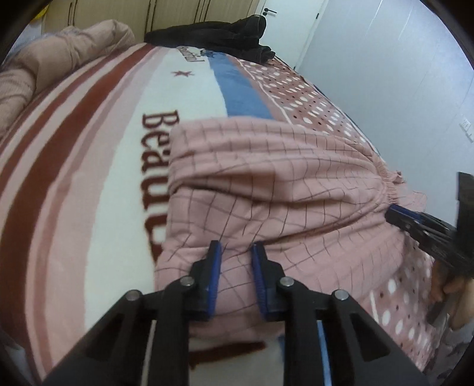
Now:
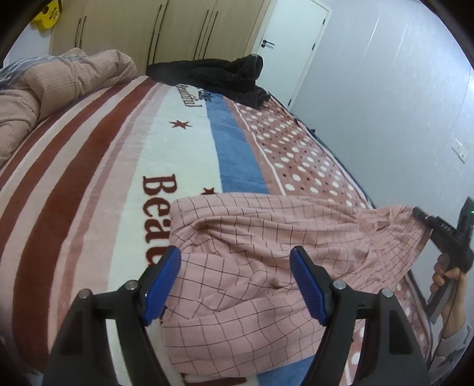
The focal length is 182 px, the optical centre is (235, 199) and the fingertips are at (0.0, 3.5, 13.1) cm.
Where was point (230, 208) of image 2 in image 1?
[241, 133]
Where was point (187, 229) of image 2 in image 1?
[191, 151]
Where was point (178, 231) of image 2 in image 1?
[180, 153]
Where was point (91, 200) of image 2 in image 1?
[84, 142]
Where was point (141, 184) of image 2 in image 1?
[140, 121]
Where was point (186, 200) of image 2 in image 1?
[192, 122]
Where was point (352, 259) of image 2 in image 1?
[365, 201]
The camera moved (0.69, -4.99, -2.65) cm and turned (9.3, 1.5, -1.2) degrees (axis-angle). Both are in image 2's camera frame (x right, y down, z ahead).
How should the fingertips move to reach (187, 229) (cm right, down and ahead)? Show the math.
Match in image 1: (191, 151)
Lens distortion: too large to triangulate
Depth ≈ 17.2 cm
Right of the camera ≈ -4.8 cm
Down from the camera ≈ 3.0 cm
From the fingertips = (right, down, depth) − fingertips = (-4.8, 3.0, 17.2) − (0.0, 3.5, 13.1) = (-4.8, -0.5, 4.1) cm
Is that point where the fingertips would close? no
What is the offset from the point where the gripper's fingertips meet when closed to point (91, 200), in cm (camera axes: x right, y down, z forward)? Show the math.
Match in image 1: (84, 142)
Lens distortion: too large to triangulate
Depth ≈ 19.3 cm
Right of the camera ≈ -20.0 cm
Down from the camera ≈ 0.1 cm
From the fingertips = (right, down, depth) − fingertips = (-20.0, 0.1, 19.3) − (0.0, 3.5, 13.1) = (-20.0, -3.4, 6.2) cm
Is that point where the fingertips would close? no
